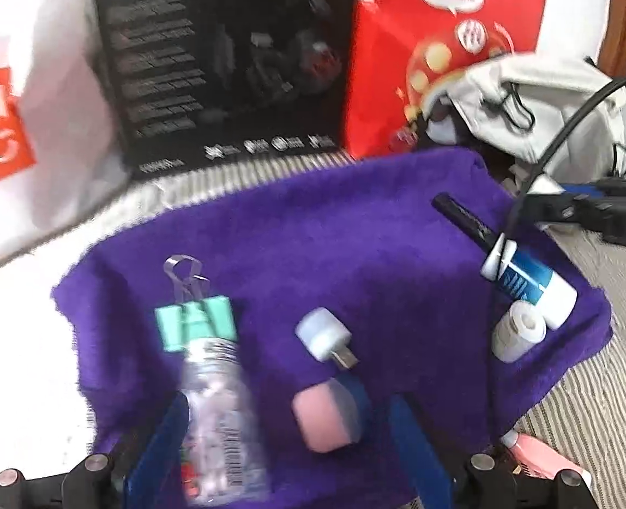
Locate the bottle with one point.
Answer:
(219, 429)

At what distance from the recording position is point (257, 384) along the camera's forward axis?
0.168m

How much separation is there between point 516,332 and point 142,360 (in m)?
0.217

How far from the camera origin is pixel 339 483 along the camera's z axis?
13.4 cm

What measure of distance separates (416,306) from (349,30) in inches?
9.29

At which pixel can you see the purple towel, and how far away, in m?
(348, 255), 0.237 m

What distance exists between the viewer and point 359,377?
0.572ft

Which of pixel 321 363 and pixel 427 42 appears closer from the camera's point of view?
pixel 321 363

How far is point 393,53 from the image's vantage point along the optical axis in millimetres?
255

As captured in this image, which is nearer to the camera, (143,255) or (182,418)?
(182,418)

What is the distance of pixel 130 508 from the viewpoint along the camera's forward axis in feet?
0.169

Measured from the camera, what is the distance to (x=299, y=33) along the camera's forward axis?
0.781 ft

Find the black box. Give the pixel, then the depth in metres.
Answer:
(229, 64), 0.243 metres

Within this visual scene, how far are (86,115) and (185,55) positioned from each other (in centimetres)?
9.2

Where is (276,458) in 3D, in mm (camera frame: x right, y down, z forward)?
(-17, 99, 142)

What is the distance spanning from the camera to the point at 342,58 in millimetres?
264

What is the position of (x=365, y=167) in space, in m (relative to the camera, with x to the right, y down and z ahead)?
(0.042, -0.071, 0.263)

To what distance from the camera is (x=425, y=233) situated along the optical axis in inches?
10.30

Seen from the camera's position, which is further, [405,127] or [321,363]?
[405,127]

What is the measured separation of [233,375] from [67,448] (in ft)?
0.391
